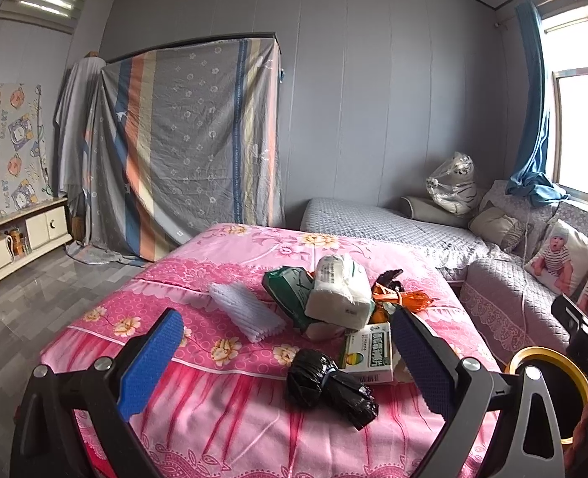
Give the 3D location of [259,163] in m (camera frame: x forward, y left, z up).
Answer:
(1.545, 0.212, 0.471)

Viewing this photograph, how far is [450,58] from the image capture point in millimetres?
1594

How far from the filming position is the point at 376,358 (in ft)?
0.922

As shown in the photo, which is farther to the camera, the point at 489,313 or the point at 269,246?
the point at 489,313

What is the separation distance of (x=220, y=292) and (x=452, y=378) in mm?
402

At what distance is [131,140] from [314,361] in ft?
6.294

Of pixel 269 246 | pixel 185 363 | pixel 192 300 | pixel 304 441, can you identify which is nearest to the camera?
pixel 304 441

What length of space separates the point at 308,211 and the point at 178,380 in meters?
1.469

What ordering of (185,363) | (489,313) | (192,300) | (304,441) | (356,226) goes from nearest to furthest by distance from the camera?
(304,441) < (185,363) < (192,300) < (489,313) < (356,226)

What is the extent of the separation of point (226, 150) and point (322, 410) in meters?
1.551

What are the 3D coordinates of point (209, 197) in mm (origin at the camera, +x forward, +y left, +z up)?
(1614, 557, 272)

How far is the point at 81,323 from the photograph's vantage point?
0.302m

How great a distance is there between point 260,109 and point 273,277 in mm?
1324

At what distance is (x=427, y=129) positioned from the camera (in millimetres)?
1862

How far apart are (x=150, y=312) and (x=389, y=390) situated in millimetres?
384

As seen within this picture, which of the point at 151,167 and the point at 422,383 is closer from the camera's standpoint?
the point at 422,383

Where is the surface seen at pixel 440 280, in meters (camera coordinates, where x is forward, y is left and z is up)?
(0.564, -0.365, -0.105)

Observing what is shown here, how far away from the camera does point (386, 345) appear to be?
29.8 centimetres

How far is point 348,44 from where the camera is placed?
5.468 ft

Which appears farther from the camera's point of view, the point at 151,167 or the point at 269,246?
the point at 151,167

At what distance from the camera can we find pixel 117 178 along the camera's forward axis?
158.8cm

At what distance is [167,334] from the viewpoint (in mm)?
96

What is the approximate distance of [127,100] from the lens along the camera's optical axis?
140.7 centimetres
